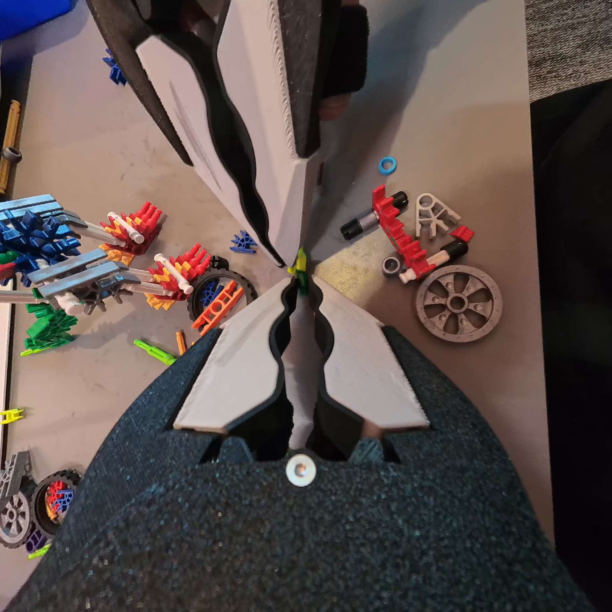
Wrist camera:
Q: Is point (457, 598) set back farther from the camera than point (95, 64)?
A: Nope
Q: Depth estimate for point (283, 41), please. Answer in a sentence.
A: The z-distance from the camera to point (283, 41) is 71 mm.
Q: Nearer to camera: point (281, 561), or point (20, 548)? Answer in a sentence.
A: Weighing point (281, 561) against point (20, 548) for camera distance, the nearer is point (281, 561).
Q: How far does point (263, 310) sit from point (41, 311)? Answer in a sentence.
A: Point (41, 311) and point (263, 310) are 134 mm apart.
